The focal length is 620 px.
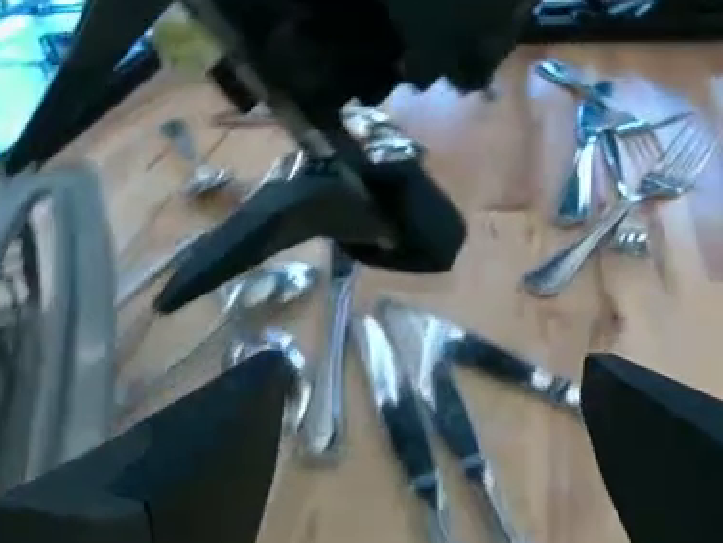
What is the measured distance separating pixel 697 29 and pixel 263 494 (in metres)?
0.623

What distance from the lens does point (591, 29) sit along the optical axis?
1.913ft

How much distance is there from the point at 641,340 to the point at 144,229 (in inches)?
12.50

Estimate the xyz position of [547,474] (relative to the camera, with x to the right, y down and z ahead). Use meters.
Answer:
(0.080, 0.087, 0.265)

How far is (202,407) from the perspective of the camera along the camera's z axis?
0.261 ft

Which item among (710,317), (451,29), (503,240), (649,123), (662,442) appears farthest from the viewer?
(649,123)

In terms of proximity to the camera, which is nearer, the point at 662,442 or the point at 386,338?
the point at 662,442

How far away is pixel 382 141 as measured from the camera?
0.467 m

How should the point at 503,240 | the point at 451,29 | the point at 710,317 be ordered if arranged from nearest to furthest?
the point at 451,29 < the point at 710,317 < the point at 503,240

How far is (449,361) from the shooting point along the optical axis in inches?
11.93

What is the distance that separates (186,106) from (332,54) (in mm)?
408

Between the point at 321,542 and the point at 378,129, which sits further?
the point at 378,129

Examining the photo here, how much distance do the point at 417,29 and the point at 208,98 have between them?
1.477ft

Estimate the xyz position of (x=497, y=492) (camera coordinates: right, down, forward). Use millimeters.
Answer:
(58, 93, 261)

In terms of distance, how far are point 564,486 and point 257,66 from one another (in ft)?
0.679

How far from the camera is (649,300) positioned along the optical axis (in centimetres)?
31.9

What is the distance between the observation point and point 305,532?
0.260 m

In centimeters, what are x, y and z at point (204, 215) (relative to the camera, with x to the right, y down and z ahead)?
(-10.9, -3.8, 43.1)

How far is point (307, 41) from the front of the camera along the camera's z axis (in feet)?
0.682

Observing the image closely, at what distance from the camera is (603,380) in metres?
0.090

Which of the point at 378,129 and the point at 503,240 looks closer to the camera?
the point at 503,240

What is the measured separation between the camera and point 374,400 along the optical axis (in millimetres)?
298

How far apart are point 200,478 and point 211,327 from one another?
28.7 cm
